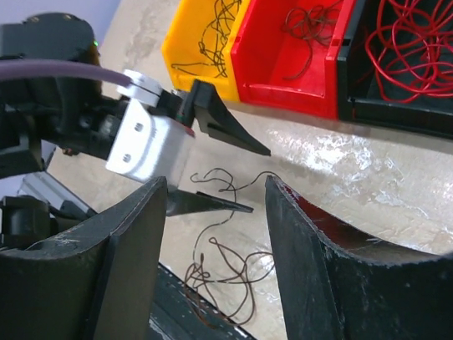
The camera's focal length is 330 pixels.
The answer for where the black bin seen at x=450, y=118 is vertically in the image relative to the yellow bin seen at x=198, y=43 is down.
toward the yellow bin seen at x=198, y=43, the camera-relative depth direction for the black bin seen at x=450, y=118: farther
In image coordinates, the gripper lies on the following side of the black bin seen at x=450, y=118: left.
